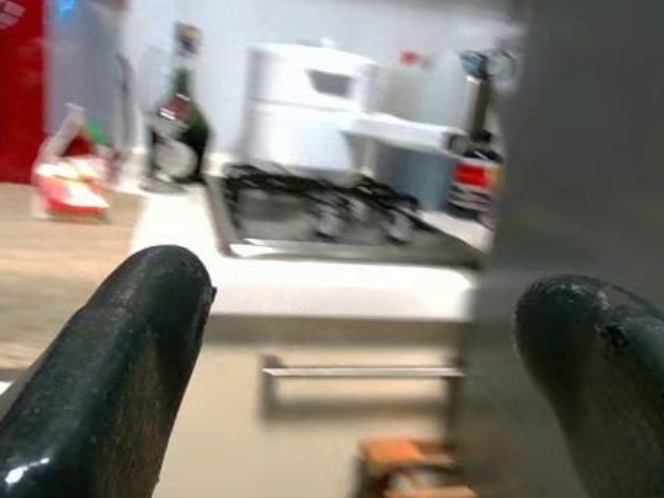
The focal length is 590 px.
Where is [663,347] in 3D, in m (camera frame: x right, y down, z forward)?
(0.040, 0.012, 0.072)

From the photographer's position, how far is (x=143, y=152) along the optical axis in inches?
37.23

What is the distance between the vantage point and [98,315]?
72 mm

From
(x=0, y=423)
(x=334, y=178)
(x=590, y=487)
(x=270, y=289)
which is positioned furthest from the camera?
(x=334, y=178)

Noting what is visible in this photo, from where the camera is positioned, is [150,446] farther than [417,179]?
No

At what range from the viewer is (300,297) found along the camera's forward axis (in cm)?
49.9

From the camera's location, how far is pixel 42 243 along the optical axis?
0.484 meters

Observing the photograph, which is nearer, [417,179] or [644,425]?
[644,425]

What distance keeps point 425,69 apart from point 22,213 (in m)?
0.602

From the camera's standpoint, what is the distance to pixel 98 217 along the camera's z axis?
57.4cm

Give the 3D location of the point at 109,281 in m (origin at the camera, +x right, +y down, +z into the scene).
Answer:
(-0.032, 0.005, 0.083)

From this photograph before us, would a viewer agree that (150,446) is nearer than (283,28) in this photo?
Yes

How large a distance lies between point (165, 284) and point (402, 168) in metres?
0.832

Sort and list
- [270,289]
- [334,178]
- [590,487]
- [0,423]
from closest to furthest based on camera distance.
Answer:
1. [0,423]
2. [590,487]
3. [270,289]
4. [334,178]

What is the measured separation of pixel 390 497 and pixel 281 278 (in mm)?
228

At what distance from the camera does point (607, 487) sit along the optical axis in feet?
0.258

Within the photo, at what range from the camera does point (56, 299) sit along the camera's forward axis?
43.1cm

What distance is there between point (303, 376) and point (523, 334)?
1.437 ft

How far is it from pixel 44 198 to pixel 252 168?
0.342m

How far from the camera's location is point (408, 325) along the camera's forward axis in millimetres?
531

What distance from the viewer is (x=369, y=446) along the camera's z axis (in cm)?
55.7

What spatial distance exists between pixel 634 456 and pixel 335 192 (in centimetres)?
74.6

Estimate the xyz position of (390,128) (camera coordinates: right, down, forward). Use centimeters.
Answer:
(7.8, -15.9, 78.0)
